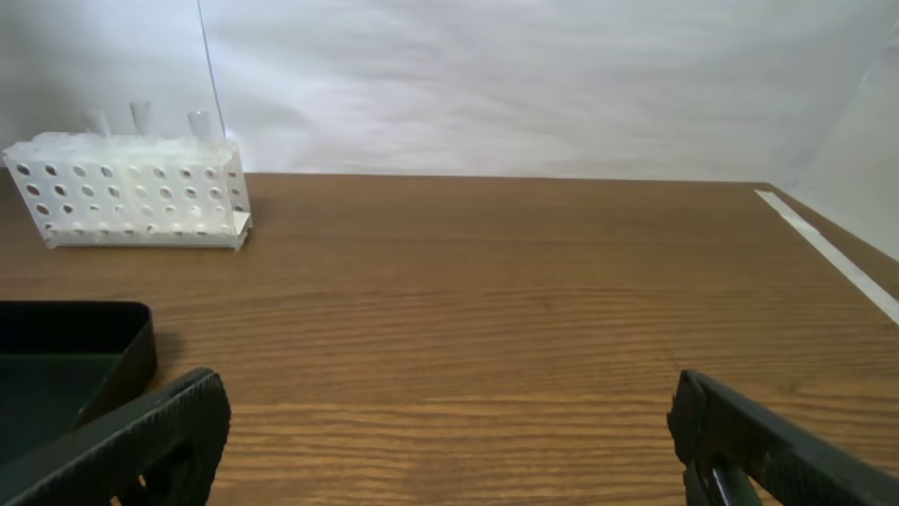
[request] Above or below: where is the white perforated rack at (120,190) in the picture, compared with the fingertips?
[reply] above
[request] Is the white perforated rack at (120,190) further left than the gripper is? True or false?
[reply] true
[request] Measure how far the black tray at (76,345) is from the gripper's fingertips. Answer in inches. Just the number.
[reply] 13.1
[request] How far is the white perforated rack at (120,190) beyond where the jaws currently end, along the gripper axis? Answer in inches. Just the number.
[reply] 11.3
